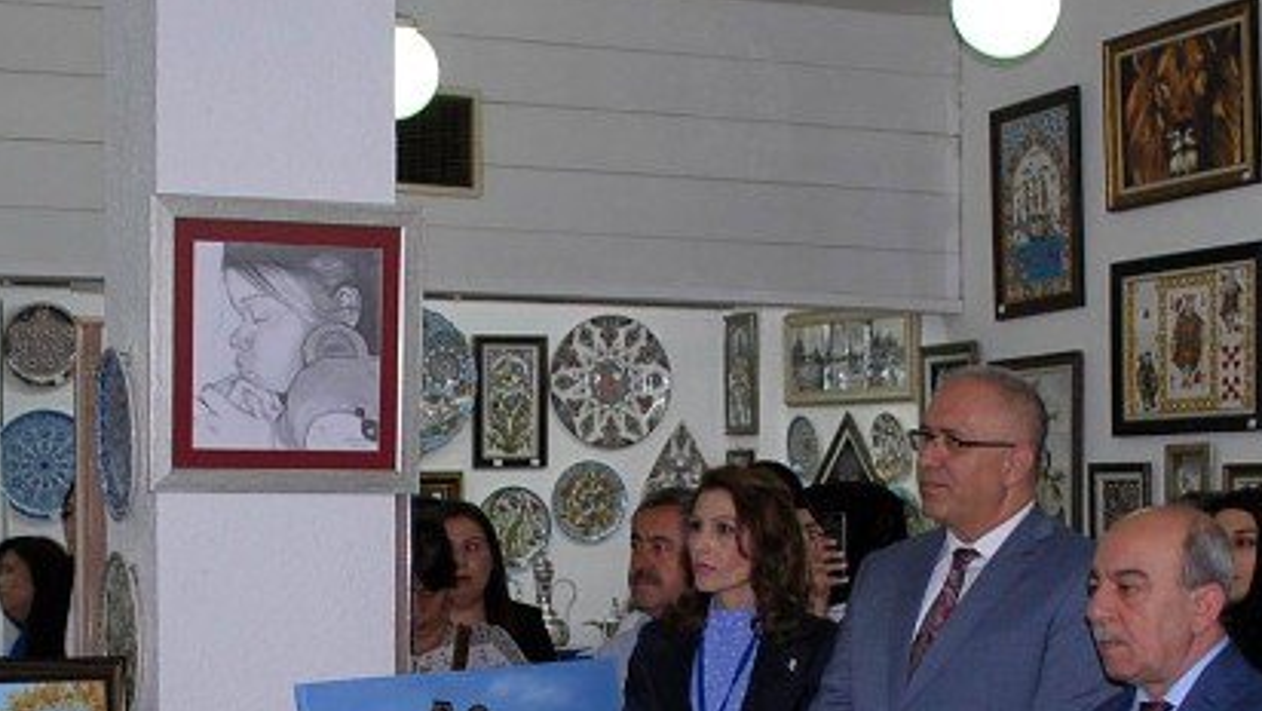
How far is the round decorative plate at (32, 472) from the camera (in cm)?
824.2
